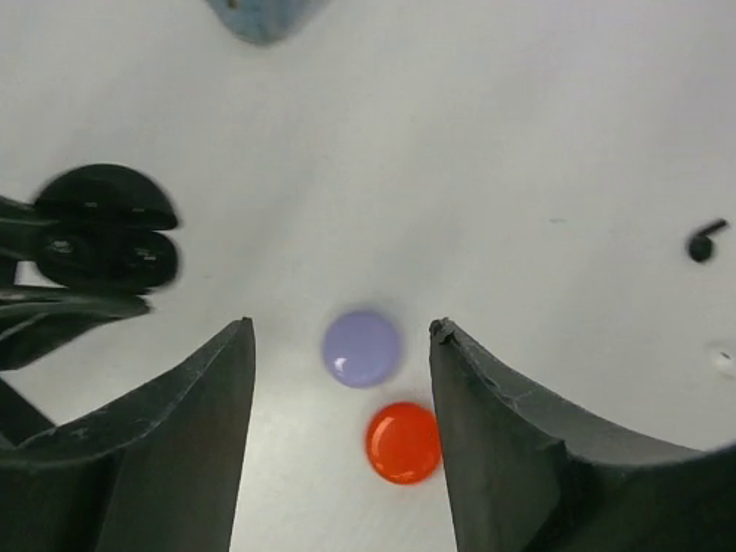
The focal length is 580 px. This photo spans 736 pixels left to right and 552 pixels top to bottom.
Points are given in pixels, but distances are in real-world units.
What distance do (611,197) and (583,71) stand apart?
0.095m

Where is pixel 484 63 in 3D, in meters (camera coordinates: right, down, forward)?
(0.084, -0.153, 0.413)

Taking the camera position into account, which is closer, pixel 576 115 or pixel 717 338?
pixel 717 338

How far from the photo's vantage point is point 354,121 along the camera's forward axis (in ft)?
1.374

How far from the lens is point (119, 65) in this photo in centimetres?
46.3

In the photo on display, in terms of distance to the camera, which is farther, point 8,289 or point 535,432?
point 8,289

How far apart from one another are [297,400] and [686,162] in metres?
0.299

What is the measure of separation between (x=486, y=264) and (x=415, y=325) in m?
0.062

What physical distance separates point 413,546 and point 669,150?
30.2 centimetres

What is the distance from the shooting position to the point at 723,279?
35.7cm

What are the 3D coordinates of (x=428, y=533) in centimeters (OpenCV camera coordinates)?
(3.7, 15.7, 35.1)

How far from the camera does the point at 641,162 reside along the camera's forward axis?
380 mm

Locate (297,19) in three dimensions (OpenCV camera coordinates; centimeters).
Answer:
(-5.6, -20.2, 44.6)

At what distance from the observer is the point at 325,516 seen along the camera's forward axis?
0.362 meters

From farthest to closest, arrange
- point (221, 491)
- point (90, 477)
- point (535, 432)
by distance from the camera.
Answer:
point (221, 491), point (535, 432), point (90, 477)

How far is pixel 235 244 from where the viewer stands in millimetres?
411

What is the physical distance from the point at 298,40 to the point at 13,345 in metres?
0.319

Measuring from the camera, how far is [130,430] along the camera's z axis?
78 mm

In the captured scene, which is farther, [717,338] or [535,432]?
[717,338]

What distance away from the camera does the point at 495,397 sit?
0.305 ft

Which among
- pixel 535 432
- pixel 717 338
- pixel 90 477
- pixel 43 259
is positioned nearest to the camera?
pixel 90 477

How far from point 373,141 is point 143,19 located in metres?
0.233

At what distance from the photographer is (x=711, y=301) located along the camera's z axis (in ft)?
1.165
